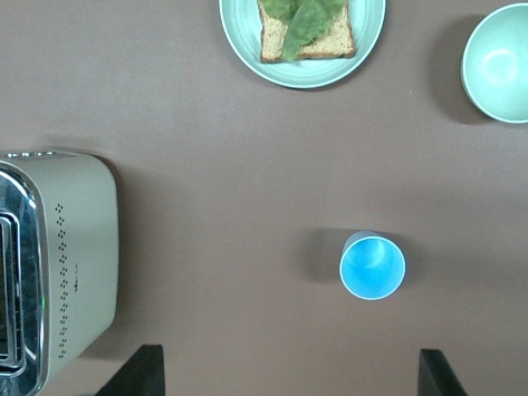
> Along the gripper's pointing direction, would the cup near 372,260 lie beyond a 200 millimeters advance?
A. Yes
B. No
A. Yes
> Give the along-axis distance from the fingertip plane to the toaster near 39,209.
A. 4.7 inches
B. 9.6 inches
B. 9.6 inches
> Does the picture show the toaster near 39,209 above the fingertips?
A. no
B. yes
B. yes
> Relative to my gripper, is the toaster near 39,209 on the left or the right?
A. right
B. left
B. left
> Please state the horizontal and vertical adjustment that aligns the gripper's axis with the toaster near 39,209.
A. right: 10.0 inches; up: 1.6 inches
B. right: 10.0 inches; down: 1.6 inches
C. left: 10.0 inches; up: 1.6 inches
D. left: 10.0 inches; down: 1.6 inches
C. left: 10.0 inches; up: 1.6 inches
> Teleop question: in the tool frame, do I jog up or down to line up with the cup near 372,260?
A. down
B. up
A. down
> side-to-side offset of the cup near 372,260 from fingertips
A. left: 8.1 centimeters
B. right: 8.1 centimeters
B. right: 8.1 centimeters
